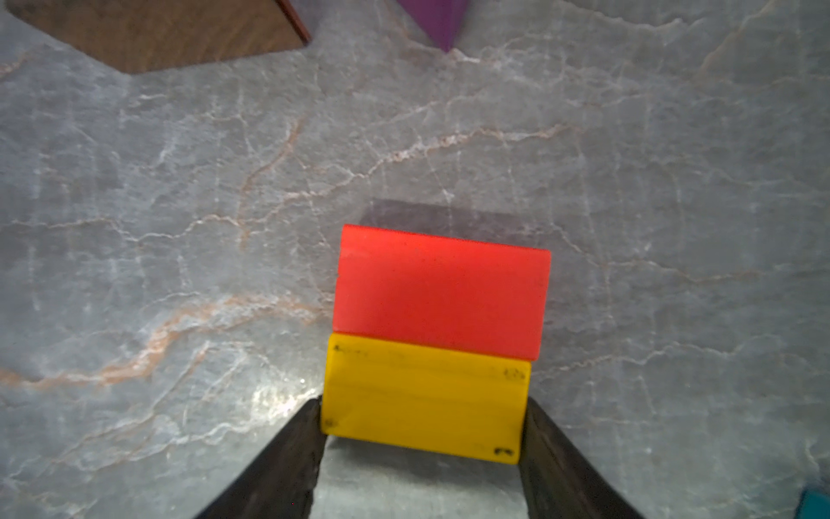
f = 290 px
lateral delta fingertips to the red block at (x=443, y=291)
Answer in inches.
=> Right 0.3 in
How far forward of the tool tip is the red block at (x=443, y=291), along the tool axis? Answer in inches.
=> 0.2 in
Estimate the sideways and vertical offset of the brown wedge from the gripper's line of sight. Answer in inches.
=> Left 3.0 in, up 4.1 in
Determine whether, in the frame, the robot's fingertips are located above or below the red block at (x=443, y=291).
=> Below
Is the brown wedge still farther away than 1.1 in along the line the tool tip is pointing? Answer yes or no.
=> Yes
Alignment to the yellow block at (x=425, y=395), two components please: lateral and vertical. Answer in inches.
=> Right 0.1 in, up 0.7 in
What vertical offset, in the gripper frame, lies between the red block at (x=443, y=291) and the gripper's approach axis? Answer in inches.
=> Up 1.7 in
